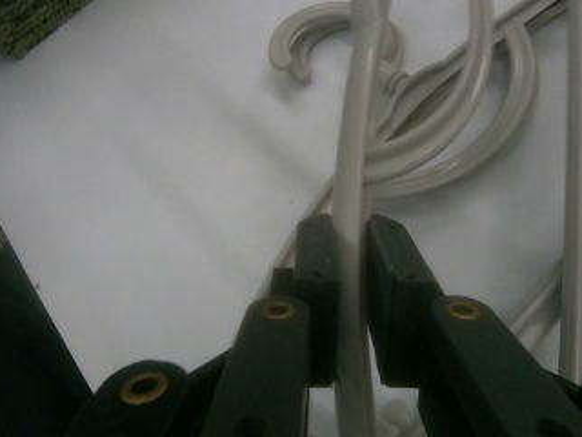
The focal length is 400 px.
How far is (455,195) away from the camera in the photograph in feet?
0.587

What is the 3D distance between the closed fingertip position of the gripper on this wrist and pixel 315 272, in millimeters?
33

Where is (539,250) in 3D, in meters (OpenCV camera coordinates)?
(0.105, 0.013, 0.161)

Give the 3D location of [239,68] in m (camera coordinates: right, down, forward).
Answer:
(-0.031, -0.091, 0.241)

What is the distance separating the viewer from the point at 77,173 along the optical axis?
0.242 m

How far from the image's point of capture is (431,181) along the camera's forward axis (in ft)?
0.575

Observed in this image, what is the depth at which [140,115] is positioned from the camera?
24.6 cm

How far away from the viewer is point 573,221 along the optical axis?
15.5 centimetres

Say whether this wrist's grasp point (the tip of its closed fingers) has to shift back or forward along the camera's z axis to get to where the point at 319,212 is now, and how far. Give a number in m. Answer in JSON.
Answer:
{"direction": "forward", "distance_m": 0.080}

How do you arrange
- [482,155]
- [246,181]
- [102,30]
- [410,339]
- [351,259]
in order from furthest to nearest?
1. [102,30]
2. [246,181]
3. [482,155]
4. [351,259]
5. [410,339]

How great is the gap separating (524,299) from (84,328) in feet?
0.671

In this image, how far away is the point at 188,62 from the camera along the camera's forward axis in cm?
25.4

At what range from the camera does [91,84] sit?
268mm

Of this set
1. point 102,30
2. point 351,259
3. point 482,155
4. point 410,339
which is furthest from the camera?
point 102,30

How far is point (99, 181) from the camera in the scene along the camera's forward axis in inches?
9.26

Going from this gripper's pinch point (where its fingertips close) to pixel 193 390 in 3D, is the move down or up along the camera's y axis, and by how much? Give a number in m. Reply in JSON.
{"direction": "down", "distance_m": 0.019}

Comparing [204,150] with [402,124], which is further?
[204,150]

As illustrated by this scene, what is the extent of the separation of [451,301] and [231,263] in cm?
13.6

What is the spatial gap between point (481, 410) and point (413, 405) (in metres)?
0.115

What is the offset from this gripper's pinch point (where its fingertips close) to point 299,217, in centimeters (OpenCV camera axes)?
(-1.0, -0.7, 8.3)

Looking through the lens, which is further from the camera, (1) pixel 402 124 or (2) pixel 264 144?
(2) pixel 264 144

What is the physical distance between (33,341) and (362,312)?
0.259m

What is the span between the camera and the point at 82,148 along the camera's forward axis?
0.248 meters

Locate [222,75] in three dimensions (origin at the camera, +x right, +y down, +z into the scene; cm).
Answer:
(-4.1, -8.7, 24.3)

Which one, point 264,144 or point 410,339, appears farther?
point 264,144

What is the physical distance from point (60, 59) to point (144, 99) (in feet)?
0.285
